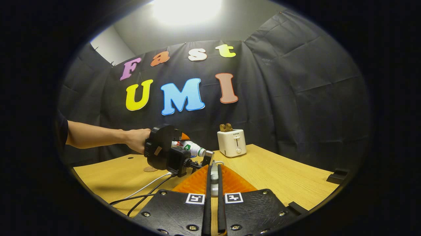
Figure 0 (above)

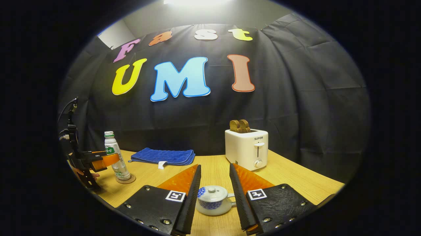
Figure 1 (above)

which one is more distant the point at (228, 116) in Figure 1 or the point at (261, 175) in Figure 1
Farther: the point at (228, 116) in Figure 1
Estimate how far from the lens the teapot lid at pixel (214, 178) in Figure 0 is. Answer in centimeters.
About 10.0 cm.
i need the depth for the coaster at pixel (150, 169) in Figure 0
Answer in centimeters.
About 43.8 cm.
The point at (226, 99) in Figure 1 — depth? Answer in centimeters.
58.2 cm.
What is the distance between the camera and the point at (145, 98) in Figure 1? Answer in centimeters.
I'd say 54.2 cm.
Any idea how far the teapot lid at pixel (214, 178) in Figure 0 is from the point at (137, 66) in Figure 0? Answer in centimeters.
140.6 cm
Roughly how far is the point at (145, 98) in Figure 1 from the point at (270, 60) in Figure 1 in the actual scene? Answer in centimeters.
Approximately 93.0 cm.
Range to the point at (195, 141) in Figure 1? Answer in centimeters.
The point at (195, 141) in Figure 1 sits about 57.8 cm away.
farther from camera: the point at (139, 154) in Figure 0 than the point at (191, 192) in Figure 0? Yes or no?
Yes.
